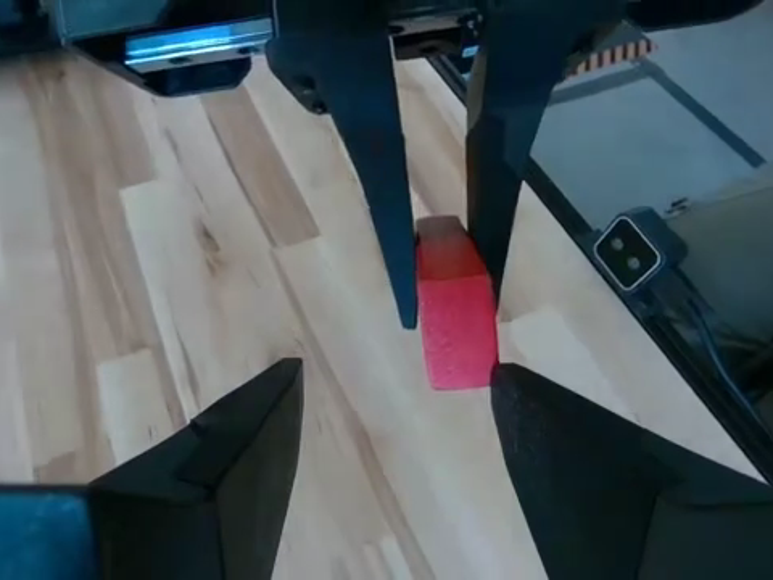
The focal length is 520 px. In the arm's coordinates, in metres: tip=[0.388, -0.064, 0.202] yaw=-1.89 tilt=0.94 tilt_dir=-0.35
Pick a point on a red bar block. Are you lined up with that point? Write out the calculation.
Red bar block: pixel (456, 287)
Where the gripper would land if it went straight down: (363, 545)
Error right in the image ≈ 0.009 m
Error up in the image ≈ 0.019 m
Image right, in the arm's axes = (cos(yaw), sin(yaw)) = (cos(-1.89), sin(-1.89)) = (-0.314, -0.949)
Image up, in the arm's axes = (-sin(yaw), cos(yaw)) = (0.949, -0.314)
Move = error right * image right + error up * image up = 0.009 * (-0.314, -0.949) + 0.019 * (0.949, -0.314) = (0.015, -0.015) m
New position = tip + move = (0.388, -0.064) + (0.015, -0.015) = (0.403, -0.079) m
Distance to move = sqrt(0.015^2 + (-0.015)^2) = 0.021 m
Lined up (within 0.02 m)? 0.021 >= 0.02, so no
